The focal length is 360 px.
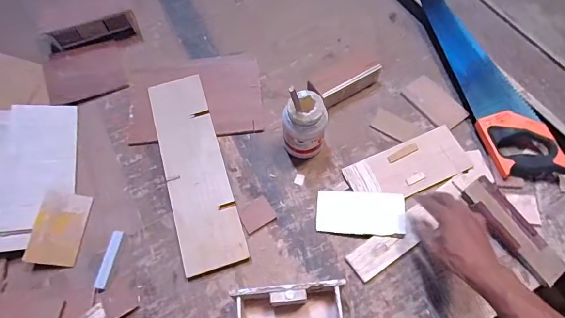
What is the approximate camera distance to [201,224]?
646 millimetres

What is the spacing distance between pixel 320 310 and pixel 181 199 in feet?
1.030

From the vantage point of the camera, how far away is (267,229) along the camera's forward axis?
661 millimetres

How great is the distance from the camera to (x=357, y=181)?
2.244 feet

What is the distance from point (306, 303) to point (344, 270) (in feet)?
0.295

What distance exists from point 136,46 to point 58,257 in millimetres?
492

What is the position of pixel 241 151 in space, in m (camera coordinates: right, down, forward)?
(-0.083, -0.015, 0.730)

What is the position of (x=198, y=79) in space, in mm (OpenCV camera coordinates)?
(-181, -172, 775)

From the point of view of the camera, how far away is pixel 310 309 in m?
0.578

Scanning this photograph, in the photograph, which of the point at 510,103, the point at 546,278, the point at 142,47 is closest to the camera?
the point at 546,278

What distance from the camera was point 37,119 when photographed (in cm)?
71.8

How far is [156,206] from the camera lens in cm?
68.1

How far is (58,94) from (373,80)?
2.217ft

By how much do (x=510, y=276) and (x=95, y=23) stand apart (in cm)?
91.6

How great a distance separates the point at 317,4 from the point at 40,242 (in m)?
0.789

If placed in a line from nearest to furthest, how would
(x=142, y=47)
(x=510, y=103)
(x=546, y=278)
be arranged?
(x=546, y=278)
(x=510, y=103)
(x=142, y=47)

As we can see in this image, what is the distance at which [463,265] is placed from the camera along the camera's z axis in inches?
18.38

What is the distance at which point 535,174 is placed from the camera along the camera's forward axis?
699 millimetres

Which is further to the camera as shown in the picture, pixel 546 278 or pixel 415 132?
pixel 415 132

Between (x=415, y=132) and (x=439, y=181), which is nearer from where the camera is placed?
(x=439, y=181)

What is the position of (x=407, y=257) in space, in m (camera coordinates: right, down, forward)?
(0.217, 0.171, 0.623)

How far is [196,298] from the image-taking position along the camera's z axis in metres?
0.611

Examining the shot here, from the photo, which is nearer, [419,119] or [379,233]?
[379,233]
